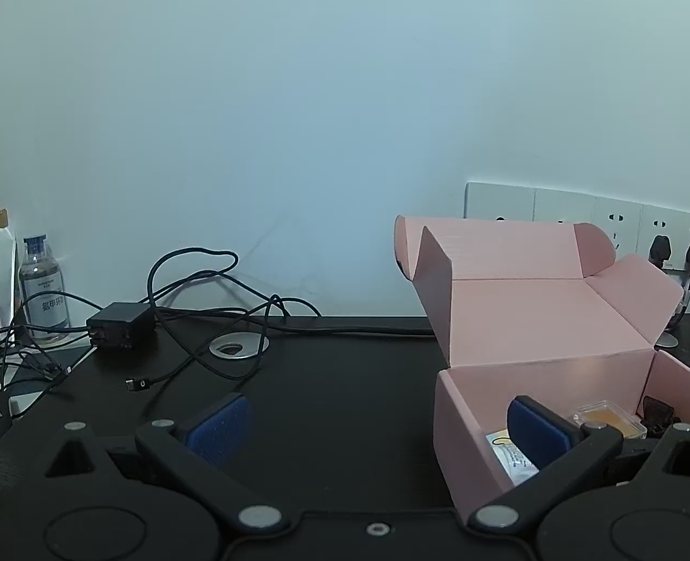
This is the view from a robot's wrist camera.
Q: Taking 100 centimeters as the threshold, is pixel (671,129) beyond it from the camera? (yes/no)
A: No
Q: Verify: pixel (473,84) has smaller depth from the camera than pixel (442,281). (yes/no)
A: No
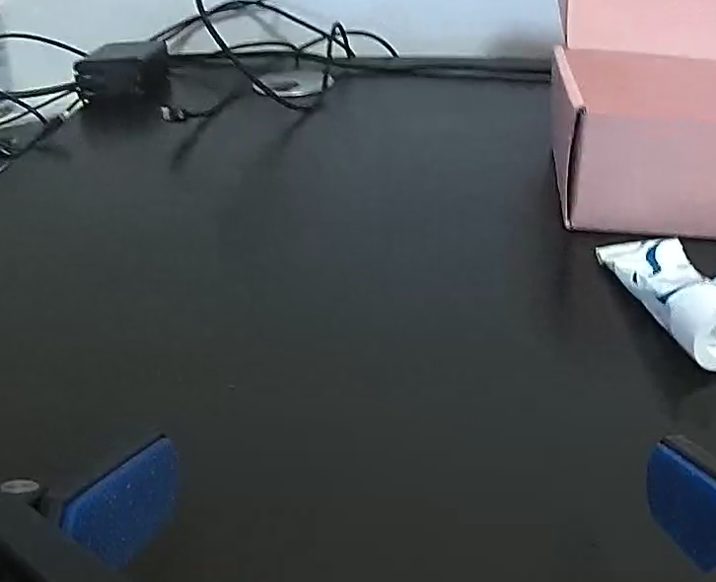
Q: Taking 50 centimeters as the threshold, is pixel (441,289) beyond it from the camera? (yes/no)
A: No
Q: Verify: pixel (447,463) has smaller depth from the camera than pixel (656,472). (yes/no)
A: No
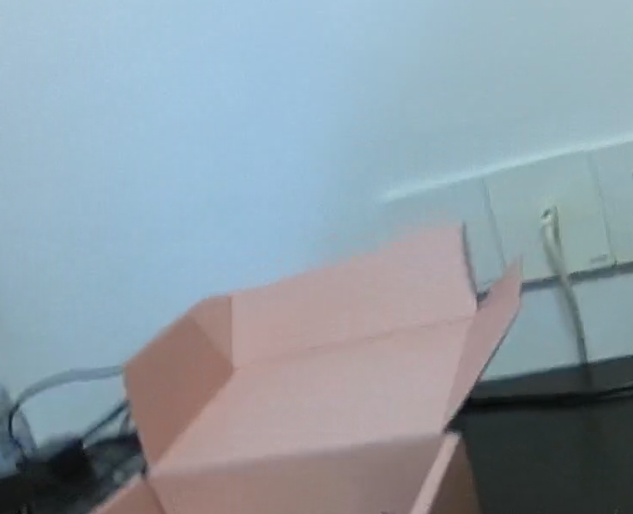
Q: Taking 30 centimeters as the threshold, is pixel (61,499) beyond it from the camera? (yes/no)
A: Yes
Q: Verify: pixel (125,438) has smaller depth from the camera than pixel (613,75). (yes/no)
A: No
